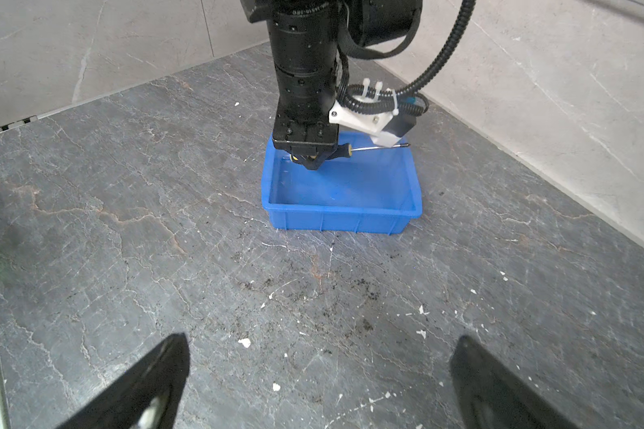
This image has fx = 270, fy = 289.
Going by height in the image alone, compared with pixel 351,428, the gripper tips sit higher.
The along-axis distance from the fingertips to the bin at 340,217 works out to 9 in.
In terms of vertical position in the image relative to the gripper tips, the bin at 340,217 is further up.
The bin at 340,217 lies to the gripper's right.
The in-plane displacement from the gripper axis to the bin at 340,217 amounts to 1 in right and 4 in down.
